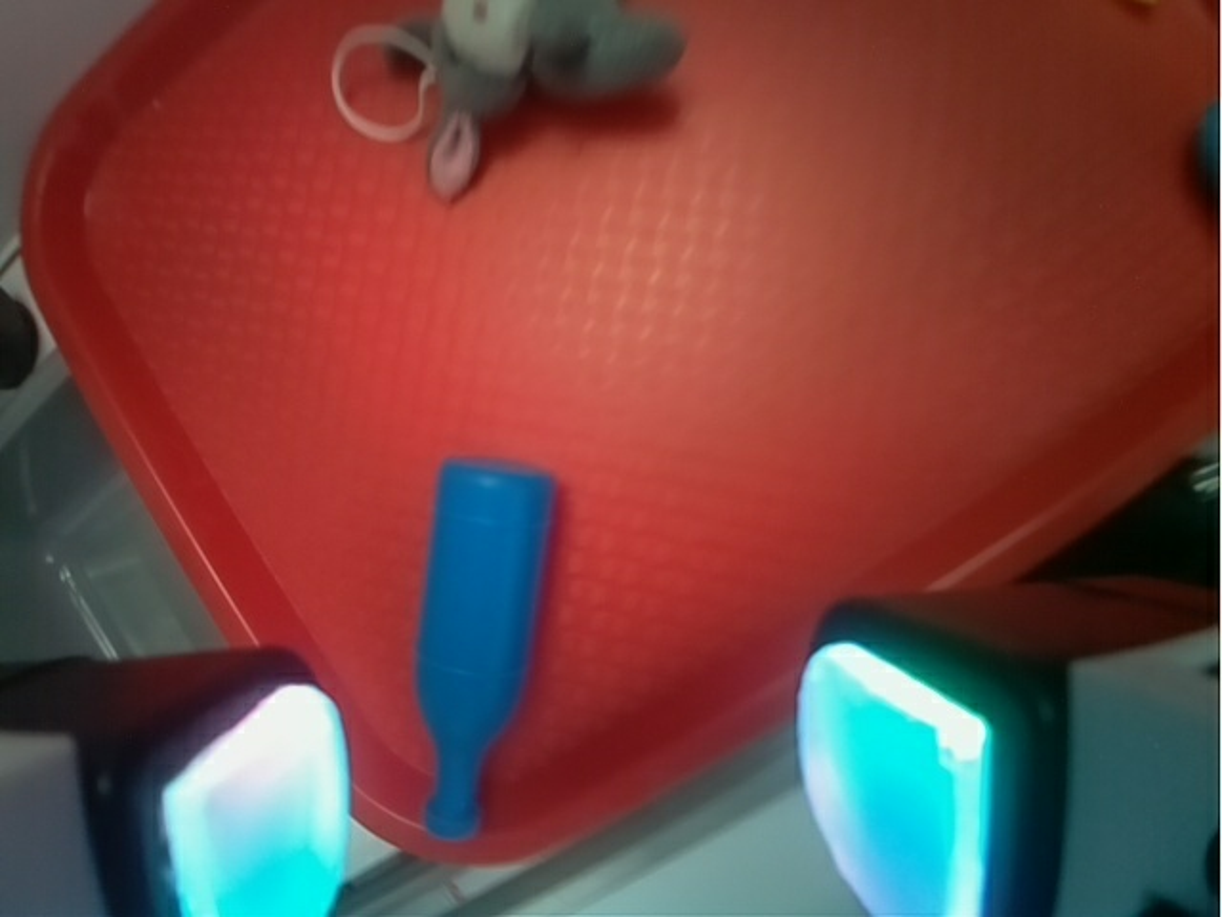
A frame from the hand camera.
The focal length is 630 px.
How wide is the blue bottle at (493, 505), so I know how far to open the claw? Reply in plain English.
=> The blue bottle at (493, 505) has a width of 1.2 inches.
